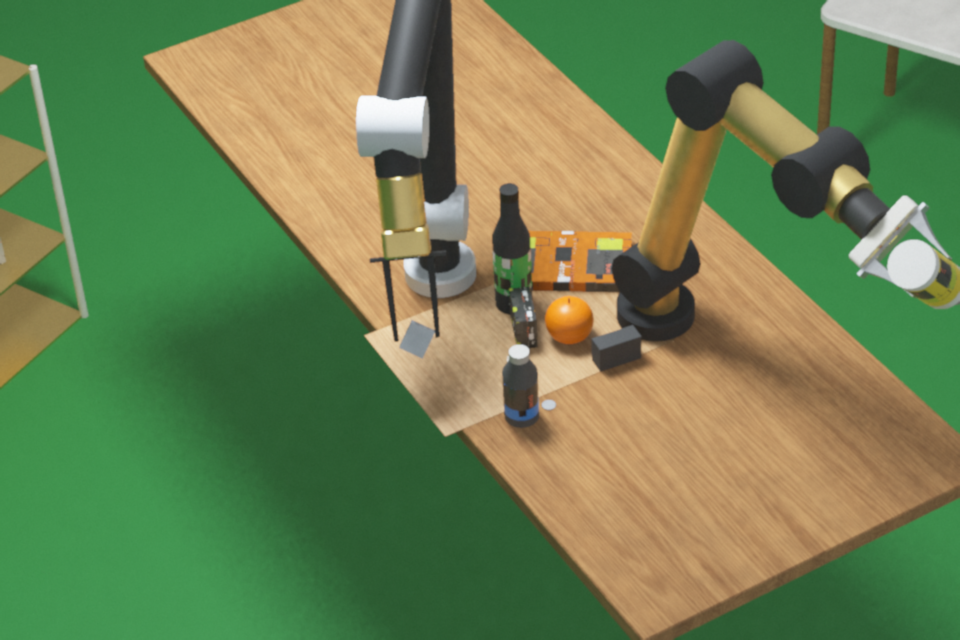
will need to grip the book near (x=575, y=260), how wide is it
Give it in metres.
0.13
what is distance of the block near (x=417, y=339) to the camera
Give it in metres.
3.43
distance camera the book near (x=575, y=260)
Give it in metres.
3.72
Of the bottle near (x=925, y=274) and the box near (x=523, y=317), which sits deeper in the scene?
box
